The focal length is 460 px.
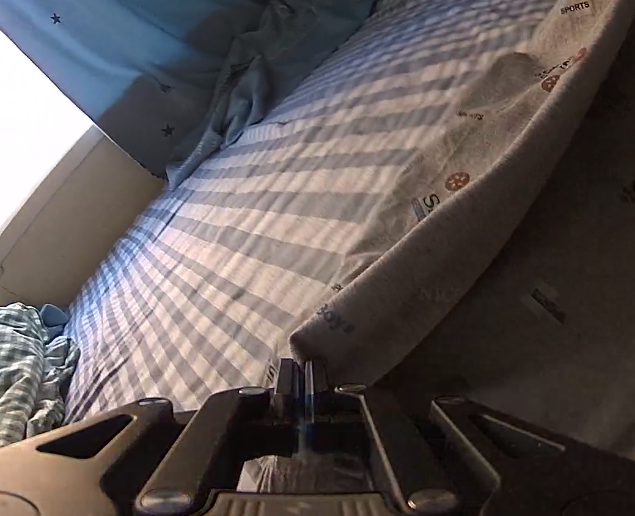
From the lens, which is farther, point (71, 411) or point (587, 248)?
point (71, 411)

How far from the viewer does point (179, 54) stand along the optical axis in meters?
1.203

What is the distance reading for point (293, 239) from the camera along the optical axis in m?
0.438

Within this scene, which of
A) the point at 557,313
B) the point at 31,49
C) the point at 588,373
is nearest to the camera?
the point at 588,373

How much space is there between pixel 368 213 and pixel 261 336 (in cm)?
13.3

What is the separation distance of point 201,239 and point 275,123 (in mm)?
297

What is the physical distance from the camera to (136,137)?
1165 millimetres

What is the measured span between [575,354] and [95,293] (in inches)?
40.62

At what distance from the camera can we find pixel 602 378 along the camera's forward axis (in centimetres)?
15.2

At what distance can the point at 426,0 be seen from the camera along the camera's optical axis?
2.494 feet

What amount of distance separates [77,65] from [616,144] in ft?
4.315

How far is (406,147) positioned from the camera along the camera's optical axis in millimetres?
412

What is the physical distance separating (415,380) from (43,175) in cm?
122.9

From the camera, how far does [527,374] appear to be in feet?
0.589

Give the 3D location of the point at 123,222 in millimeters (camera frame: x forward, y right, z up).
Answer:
(1193, -545, 100)

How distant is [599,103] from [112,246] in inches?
47.25

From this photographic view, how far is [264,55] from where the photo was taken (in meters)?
1.141

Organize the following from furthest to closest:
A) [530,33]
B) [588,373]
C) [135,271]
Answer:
[135,271] → [530,33] → [588,373]

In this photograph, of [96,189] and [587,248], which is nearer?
[587,248]

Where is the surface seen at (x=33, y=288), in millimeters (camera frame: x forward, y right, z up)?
(1087, -791, -86)

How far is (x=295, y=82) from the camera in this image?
3.203ft

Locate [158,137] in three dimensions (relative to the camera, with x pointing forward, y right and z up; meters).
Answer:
(1.222, -0.456, 0.349)
